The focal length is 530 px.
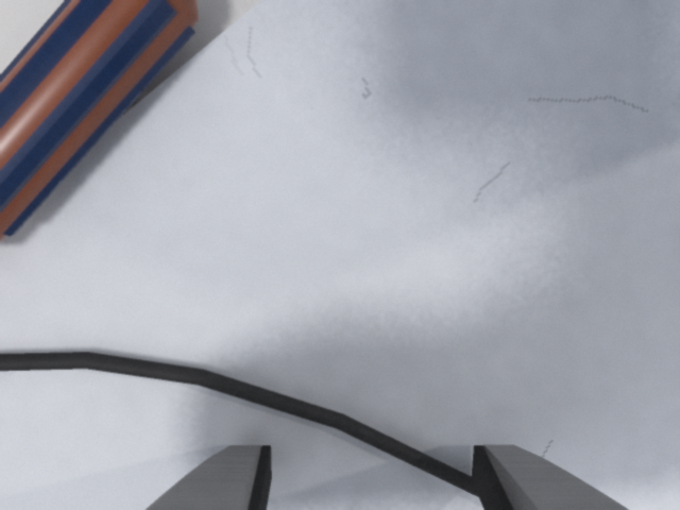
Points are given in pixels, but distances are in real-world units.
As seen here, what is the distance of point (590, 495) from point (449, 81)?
0.280ft

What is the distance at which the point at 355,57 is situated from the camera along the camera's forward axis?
0.110 m

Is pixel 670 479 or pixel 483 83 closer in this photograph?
pixel 483 83

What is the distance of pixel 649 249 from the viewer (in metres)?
0.124

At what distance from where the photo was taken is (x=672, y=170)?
0.121m

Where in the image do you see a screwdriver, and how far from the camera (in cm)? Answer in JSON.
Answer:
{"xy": [78, 89], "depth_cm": 9.1}

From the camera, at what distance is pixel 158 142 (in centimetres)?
11.0

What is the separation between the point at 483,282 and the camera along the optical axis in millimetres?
122

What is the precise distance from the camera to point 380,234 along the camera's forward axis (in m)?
0.118

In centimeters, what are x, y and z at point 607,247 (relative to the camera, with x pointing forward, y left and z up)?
(12.3, -6.2, 0.2)

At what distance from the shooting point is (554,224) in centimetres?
12.1

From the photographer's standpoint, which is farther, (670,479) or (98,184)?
(670,479)

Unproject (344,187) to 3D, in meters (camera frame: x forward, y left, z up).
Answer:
(0.115, -0.001, 0.015)

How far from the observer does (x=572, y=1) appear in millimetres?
112

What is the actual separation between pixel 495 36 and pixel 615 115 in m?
0.033

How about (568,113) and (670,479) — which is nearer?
(568,113)

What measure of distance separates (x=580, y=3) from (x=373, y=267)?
0.235 ft

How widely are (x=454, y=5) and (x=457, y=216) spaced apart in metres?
0.044
